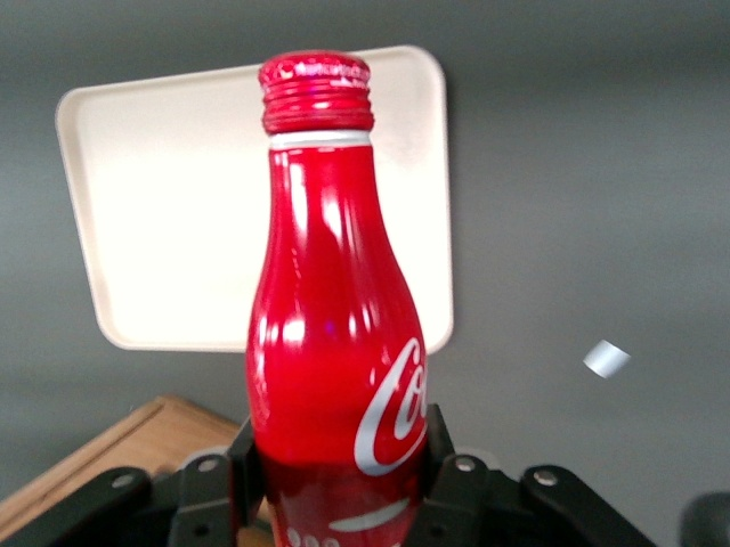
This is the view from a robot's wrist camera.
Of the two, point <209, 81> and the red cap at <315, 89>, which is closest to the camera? the red cap at <315, 89>
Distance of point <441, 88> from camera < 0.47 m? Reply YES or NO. YES
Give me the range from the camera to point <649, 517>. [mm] approx. 401 mm
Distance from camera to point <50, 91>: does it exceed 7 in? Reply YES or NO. YES
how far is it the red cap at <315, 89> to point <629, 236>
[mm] approx. 345 mm
